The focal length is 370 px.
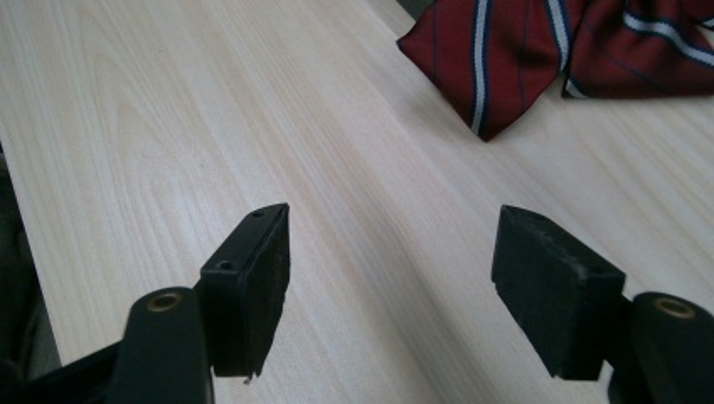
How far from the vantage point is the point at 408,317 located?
0.152m

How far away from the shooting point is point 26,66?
0.722 feet

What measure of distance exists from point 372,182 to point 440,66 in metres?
0.059

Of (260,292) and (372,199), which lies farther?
(372,199)

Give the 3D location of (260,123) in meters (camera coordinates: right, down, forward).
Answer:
(-0.049, -0.040, 0.188)

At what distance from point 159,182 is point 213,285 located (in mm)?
140

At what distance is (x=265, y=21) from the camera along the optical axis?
208 millimetres

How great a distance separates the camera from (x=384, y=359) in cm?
14.8

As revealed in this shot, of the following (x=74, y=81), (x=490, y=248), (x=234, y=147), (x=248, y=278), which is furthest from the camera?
(x=74, y=81)

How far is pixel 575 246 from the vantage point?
0.245 feet

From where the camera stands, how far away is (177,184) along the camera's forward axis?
183mm

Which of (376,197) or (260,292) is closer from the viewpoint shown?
(260,292)

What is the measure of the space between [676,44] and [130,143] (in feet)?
0.857

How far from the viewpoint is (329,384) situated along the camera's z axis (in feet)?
0.483

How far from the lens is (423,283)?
155 millimetres

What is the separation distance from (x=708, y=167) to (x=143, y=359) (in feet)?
0.696

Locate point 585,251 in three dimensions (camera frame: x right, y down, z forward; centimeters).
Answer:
(4.6, 1.0, 7.3)

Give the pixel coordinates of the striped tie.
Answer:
(506, 58)
